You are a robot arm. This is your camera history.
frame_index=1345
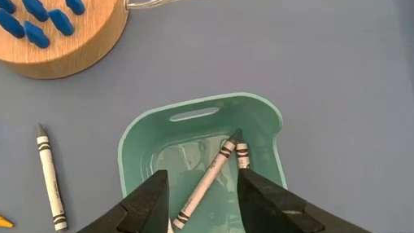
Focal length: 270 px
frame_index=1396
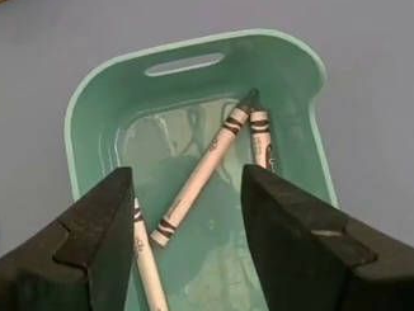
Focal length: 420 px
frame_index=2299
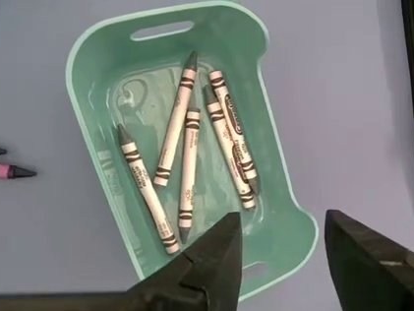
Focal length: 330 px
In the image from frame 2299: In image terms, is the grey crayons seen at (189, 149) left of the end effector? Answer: Yes.
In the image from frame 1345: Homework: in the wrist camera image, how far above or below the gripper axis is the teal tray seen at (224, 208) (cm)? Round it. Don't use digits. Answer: Seven centimetres down.
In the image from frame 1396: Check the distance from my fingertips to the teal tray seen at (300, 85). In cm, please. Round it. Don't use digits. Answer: Ten centimetres.
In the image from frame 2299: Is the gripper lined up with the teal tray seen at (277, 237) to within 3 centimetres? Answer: No.
